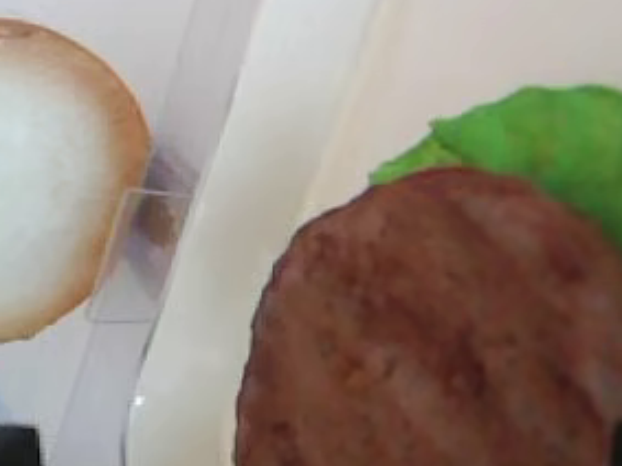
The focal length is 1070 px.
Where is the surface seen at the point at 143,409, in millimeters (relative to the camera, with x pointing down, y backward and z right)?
(47, -281, -44)

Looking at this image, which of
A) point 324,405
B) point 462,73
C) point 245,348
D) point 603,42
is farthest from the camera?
point 245,348

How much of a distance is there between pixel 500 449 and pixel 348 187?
0.389ft

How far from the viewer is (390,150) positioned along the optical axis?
0.797 ft

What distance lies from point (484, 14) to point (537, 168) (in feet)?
0.18

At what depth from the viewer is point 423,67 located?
0.23 m

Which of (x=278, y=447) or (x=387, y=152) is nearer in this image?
(x=278, y=447)

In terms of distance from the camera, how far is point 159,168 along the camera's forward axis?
316mm

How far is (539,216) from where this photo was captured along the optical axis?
0.16m

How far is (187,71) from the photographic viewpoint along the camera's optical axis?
269 mm

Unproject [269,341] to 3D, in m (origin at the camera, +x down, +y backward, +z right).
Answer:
(0.018, -0.173, -0.007)

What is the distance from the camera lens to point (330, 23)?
0.25m

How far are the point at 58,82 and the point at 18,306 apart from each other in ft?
0.22

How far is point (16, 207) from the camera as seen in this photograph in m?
0.30

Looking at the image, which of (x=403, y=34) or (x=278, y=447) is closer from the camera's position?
(x=278, y=447)

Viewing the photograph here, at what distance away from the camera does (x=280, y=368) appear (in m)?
0.17

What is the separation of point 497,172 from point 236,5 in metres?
0.10
